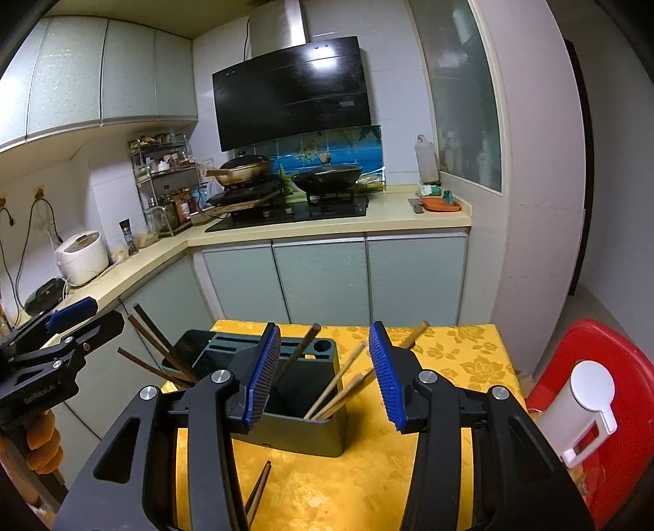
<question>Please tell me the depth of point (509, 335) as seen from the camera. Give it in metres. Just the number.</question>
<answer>0.646</answer>
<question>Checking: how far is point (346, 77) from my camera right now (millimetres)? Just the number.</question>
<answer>975</answer>
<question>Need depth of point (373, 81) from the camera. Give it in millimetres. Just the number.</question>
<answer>1062</answer>
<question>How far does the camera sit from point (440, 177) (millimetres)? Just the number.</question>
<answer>1146</answer>
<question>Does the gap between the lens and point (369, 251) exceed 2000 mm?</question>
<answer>No</answer>
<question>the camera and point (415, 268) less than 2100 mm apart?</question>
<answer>Yes</answer>
